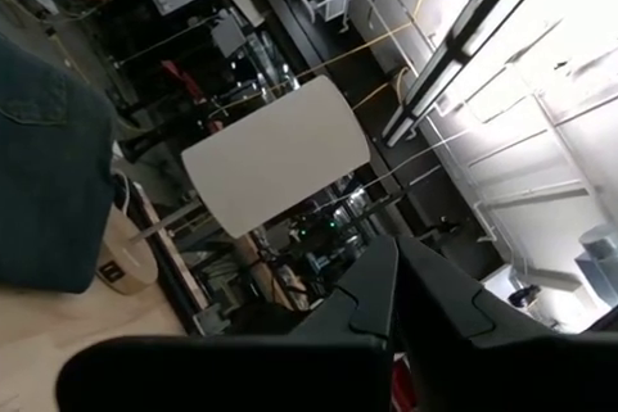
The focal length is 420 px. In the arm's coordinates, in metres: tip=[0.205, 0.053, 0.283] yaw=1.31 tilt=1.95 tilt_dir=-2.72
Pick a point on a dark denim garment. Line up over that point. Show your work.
Dark denim garment: at (23, 118)
Where the gripper would land: below the picture
Offset right in the picture: about -0.325 m
Offset up in the picture: about 0.214 m
Picture right, in the arm's axes = (cos(yaw), sin(yaw)) = (cos(1.31), sin(1.31)) = (0.258, 0.966)
Picture up, in the arm's axes = (-sin(yaw), cos(yaw)) = (-0.966, 0.258)
Move = offset right * picture right + offset up * picture up = -0.325 * (0.258, 0.966) + 0.214 * (-0.966, 0.258) = (-0.291, -0.259) m
Goal = tip + move = (0.205, 0.053) + (-0.291, -0.259) = (-0.086, -0.206) m
Distance to move = sqrt((-0.291)^2 + (-0.259)^2) = 0.390 m
Lined up already (within 0.02 m)? 0.390 >= 0.02, so no
